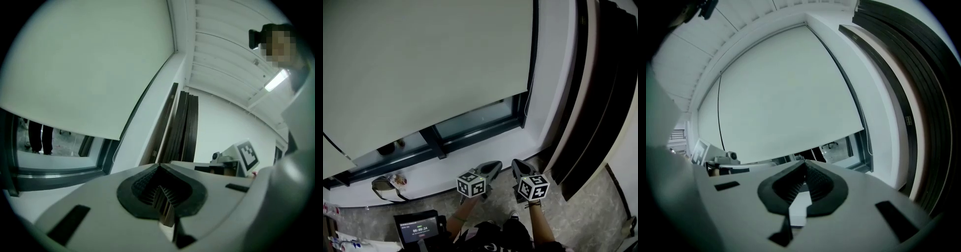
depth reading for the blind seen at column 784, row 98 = 623 mm
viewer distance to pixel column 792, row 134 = 614 mm
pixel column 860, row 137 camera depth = 703 mm
